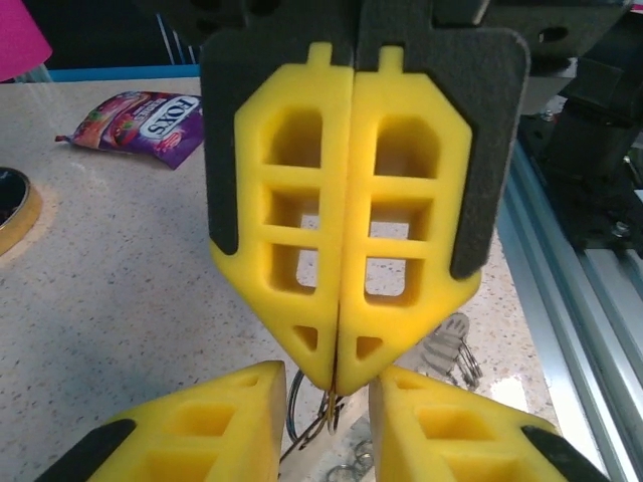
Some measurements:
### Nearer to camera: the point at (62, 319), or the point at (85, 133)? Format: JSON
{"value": "point at (62, 319)"}

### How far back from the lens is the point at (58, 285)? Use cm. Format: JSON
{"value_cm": 32.1}

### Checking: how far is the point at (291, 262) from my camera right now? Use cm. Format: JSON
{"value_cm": 8.4}

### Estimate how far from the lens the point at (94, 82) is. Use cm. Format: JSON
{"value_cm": 60.4}

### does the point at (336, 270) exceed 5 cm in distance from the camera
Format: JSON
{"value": true}

